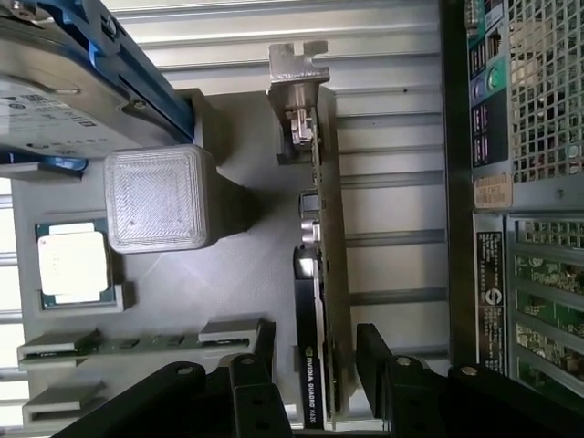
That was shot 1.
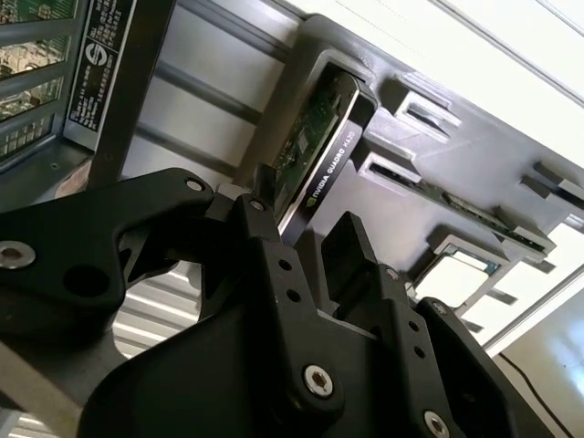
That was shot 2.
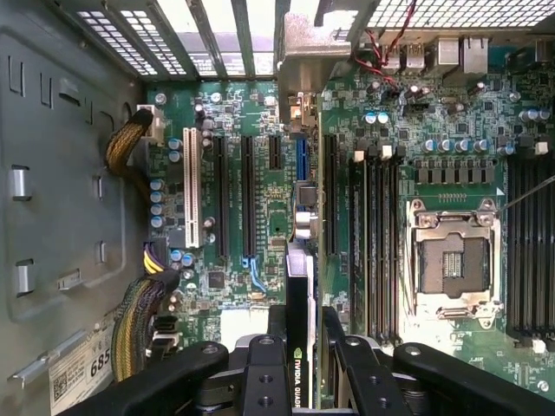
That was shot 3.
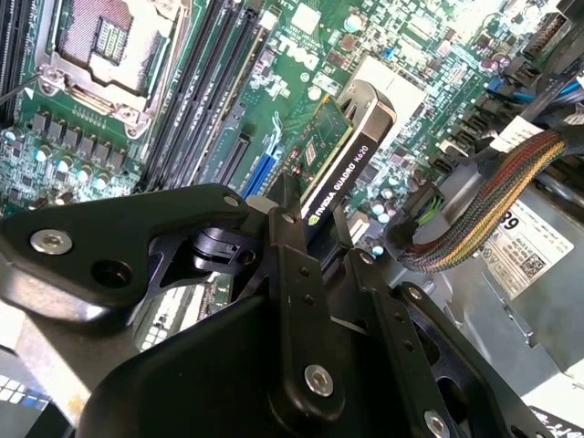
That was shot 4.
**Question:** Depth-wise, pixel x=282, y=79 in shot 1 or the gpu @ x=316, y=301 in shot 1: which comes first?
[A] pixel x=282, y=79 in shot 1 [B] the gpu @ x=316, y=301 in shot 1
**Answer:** A

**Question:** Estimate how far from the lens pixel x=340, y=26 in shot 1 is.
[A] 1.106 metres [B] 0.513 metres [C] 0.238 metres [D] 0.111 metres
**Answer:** C

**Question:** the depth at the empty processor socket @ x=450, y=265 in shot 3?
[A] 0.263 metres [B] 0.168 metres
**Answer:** A

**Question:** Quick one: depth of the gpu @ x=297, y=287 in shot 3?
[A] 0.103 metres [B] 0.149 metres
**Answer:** B

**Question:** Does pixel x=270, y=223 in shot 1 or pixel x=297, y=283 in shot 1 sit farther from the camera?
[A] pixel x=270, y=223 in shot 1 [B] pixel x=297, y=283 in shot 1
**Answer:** A

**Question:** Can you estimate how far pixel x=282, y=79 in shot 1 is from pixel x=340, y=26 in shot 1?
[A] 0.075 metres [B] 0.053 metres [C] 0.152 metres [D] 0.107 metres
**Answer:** C

